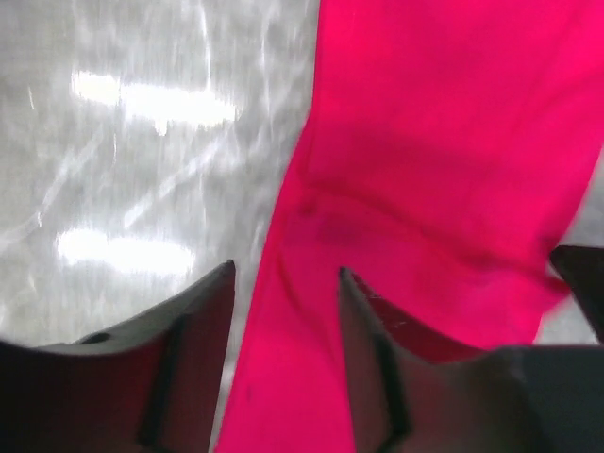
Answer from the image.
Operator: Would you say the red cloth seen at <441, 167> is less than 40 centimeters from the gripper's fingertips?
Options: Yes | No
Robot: Yes
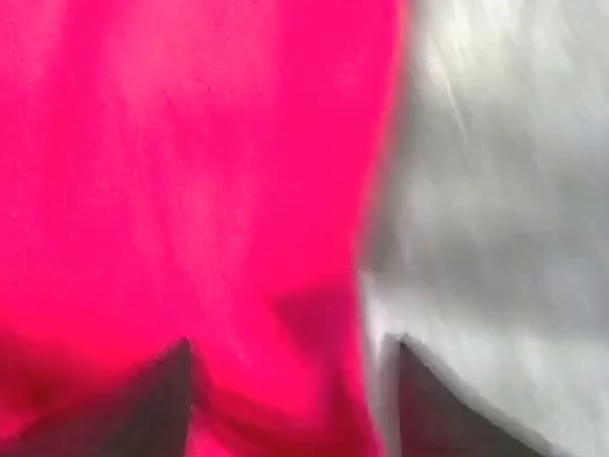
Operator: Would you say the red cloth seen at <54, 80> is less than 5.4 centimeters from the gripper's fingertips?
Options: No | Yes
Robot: No
